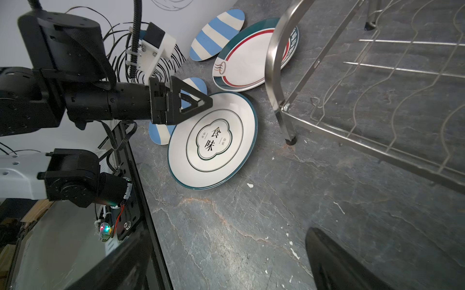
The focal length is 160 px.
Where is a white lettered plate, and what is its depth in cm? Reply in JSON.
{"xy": [212, 142], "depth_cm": 32.9}
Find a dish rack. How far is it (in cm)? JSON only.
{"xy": [404, 140], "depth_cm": 18.8}
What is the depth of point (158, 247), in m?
0.291
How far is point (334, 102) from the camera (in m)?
0.247
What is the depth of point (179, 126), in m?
0.373
